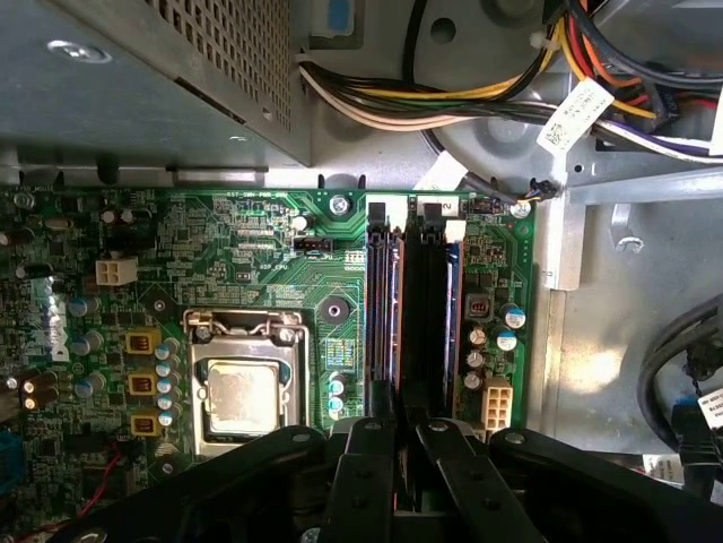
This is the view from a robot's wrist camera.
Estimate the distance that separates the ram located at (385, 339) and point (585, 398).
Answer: 4.1 in
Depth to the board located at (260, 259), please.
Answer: 7.3 in
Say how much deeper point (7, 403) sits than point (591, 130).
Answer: 1.4 in
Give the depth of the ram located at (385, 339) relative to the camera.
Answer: 6.8 in
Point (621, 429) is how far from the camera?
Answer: 8.1 in
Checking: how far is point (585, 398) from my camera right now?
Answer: 8.1 in
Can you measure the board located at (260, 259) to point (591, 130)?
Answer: 5.4 in
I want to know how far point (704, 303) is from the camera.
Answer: 7.4 in
